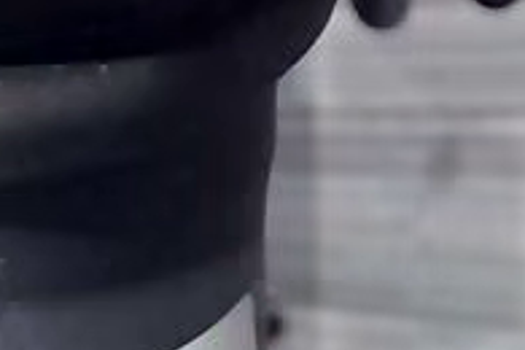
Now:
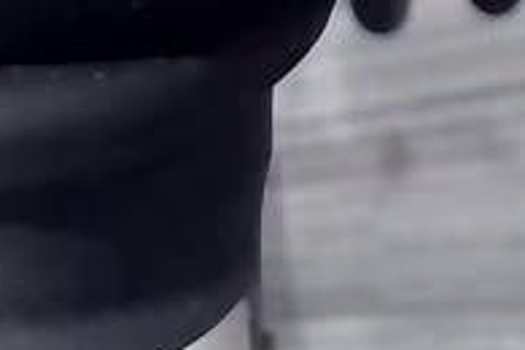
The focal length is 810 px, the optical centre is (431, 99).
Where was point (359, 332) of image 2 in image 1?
[377, 332]
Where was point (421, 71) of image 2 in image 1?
[484, 80]
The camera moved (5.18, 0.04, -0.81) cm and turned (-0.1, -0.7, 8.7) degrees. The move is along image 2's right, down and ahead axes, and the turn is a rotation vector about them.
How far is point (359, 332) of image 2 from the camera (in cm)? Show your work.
Same point in image 1: (377, 332)
Lens distortion: small
Without the rotation = (377, 332) rotated by (0.1, 0.7, -8.7) degrees = (423, 335)
Shift in x = 423 − 359 = 64 px
Pixels from centre = 423 − 431 = -8 px
Depth = (focal length × move right − pixels from centre × move ahead) / shift = (810 × 5.18 − (-8) × (-0.81)) / 64 = (4195.8 − 6.48) / 64 = 4189.32 / 64 = 65.5 cm
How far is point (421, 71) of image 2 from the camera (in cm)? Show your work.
Same point in image 1: (484, 80)
Lens distortion: small
Without the rotation = (484, 80) rotated by (0.1, 0.7, -8.7) degrees = (490, 70)
Shift in x = 490 − 421 = 69 px
Pixels from centre = 490 − 431 = 59 px
Depth = (focal length × move right − pixels from centre × move ahead) / shift = (810 × 5.18 − 59 × (-0.81)) / 69 = (4195.8 − (-47.79)) / 69 = 4243.59 / 69 = 61.5 cm
